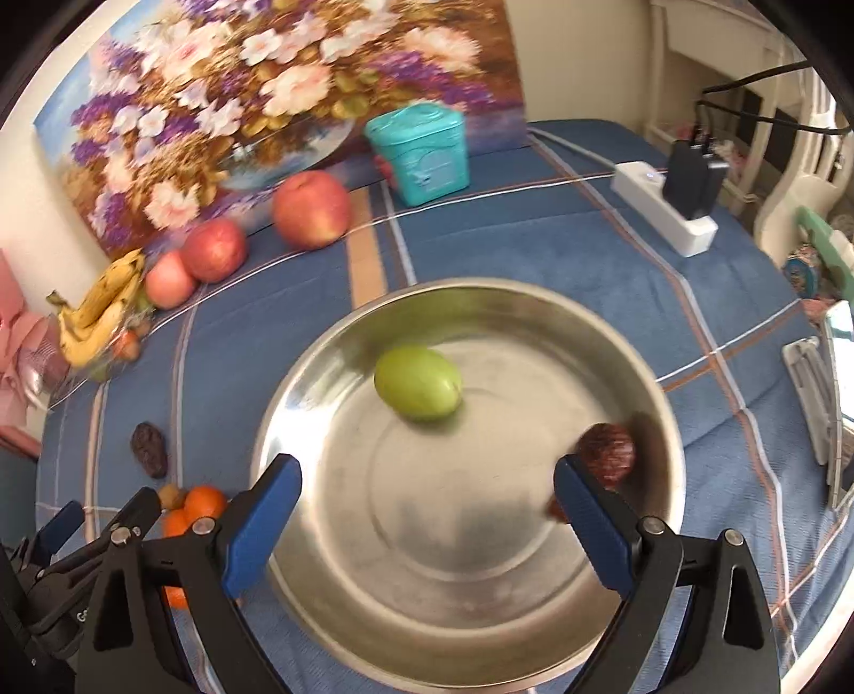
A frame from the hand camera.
Sweeping the green fruit seen at (418, 383) closer to the dark wrinkled date: fingers go on which side of the green fruit seen at (418, 383), right or left, in the camera view? -> left
If this photo is mirrored horizontally, which side of the dark wrinkled date will the green fruit seen at (418, 383) be on, left or right? -> right
